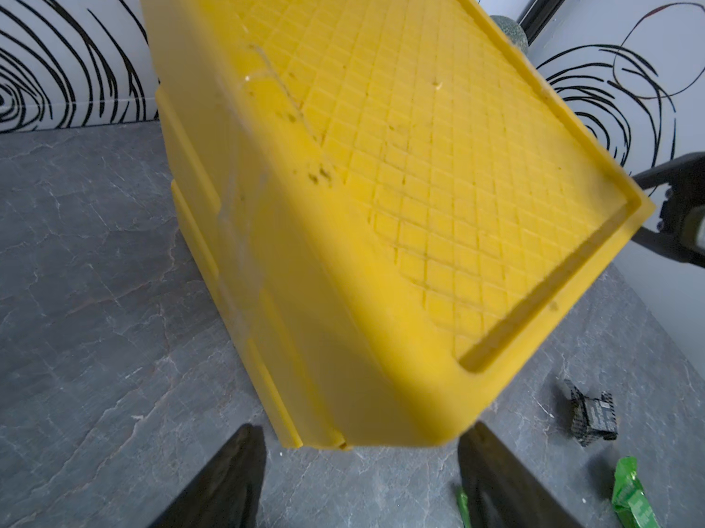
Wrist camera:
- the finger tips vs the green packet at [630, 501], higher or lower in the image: Higher
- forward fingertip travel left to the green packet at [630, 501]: 12.5 cm
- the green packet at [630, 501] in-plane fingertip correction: Right: 28.8 cm, down: 27.9 cm
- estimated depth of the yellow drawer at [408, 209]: 10.4 cm
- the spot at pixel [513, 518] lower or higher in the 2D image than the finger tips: Lower
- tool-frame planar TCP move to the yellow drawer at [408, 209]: Right: 1.6 cm, up: 5.5 cm
